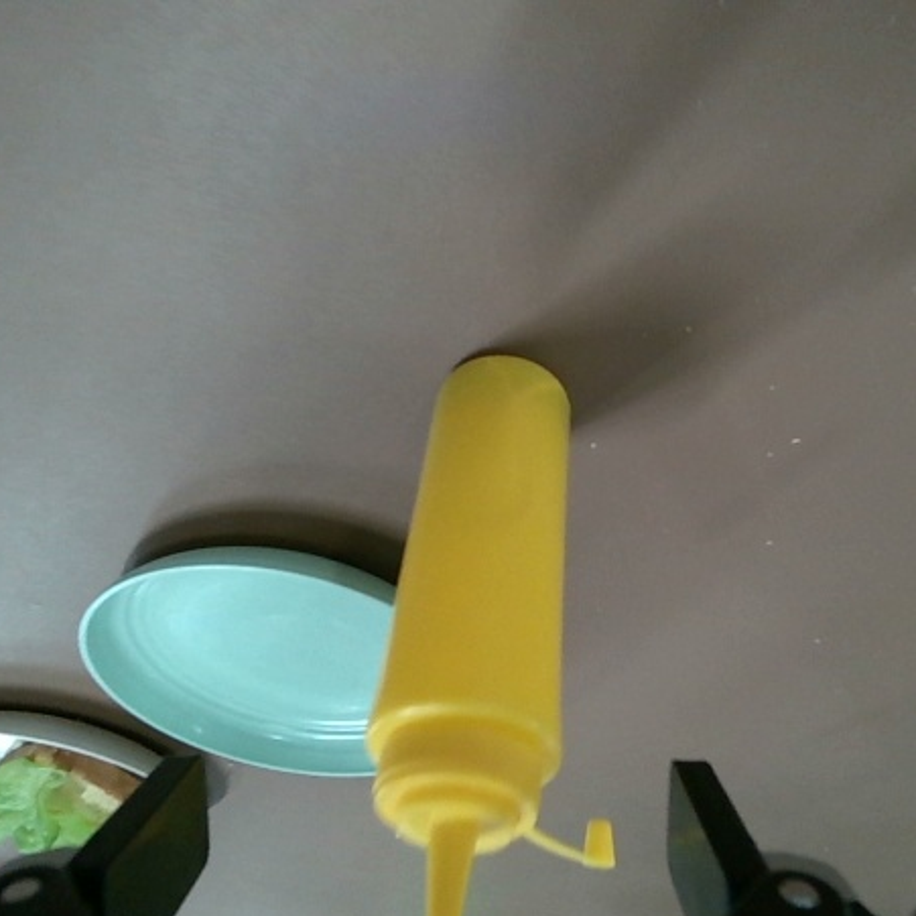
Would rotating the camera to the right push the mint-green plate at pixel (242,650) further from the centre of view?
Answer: Yes.
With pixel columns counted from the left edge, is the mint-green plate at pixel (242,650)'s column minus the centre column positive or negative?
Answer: Negative.
